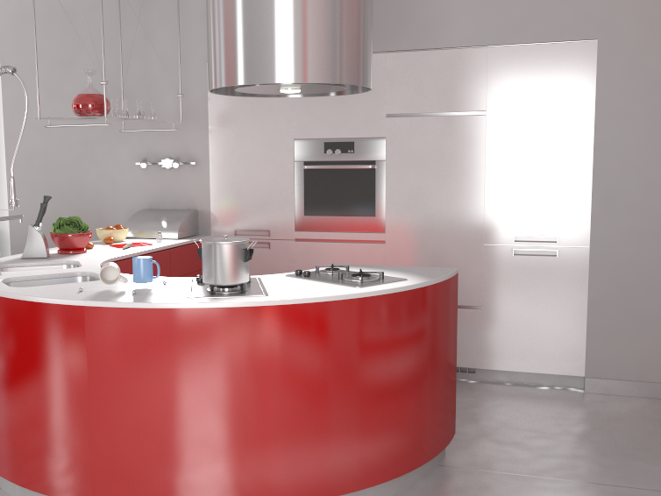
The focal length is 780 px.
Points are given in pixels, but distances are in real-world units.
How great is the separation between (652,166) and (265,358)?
9.03ft

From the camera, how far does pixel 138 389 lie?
2785mm

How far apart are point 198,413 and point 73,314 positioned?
59 cm

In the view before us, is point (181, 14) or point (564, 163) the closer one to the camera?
point (564, 163)

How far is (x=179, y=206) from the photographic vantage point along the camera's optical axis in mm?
5283

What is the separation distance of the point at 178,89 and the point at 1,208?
73.7 inches

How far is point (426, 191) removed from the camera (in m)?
4.82

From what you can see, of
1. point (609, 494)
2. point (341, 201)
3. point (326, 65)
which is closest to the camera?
point (326, 65)

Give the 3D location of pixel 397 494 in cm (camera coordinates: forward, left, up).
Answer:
(323, -28, -102)

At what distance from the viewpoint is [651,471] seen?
3.51 m

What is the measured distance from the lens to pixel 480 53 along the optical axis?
4.64m

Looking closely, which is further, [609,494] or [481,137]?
[481,137]

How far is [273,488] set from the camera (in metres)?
2.87

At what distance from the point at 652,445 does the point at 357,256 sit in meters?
2.01

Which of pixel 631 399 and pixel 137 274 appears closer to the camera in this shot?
pixel 137 274

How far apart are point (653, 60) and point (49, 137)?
3.96 m

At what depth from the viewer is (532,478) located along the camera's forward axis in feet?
11.2

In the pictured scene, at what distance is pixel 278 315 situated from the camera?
2.81m

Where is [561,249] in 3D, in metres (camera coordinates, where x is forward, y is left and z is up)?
(4.64, -1.35, -0.01)

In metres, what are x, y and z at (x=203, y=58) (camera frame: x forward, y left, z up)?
(5.11, 0.84, 1.25)

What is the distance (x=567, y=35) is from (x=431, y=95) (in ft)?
2.69

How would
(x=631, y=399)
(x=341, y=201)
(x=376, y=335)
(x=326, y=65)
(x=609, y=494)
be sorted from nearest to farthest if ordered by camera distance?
1. (x=326, y=65)
2. (x=376, y=335)
3. (x=609, y=494)
4. (x=631, y=399)
5. (x=341, y=201)

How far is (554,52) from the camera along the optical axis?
178 inches
